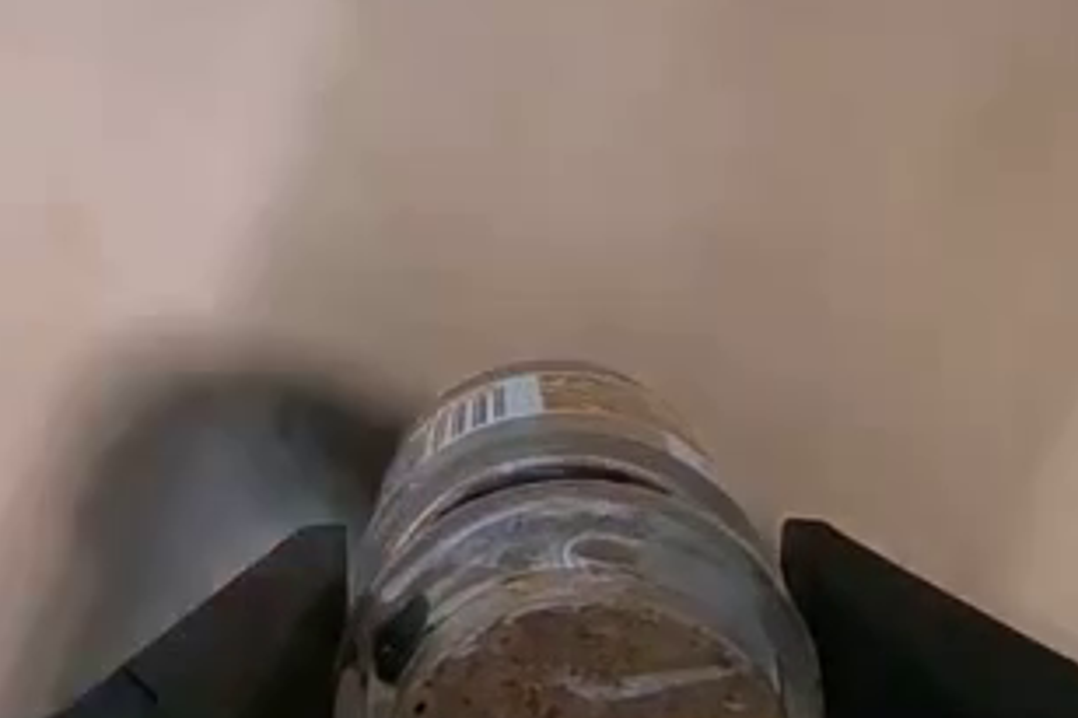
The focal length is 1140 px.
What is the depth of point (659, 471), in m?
0.099
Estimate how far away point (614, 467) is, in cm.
9.8
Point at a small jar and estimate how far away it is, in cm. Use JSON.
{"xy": [582, 667], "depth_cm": 7.6}
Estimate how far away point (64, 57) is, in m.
0.248
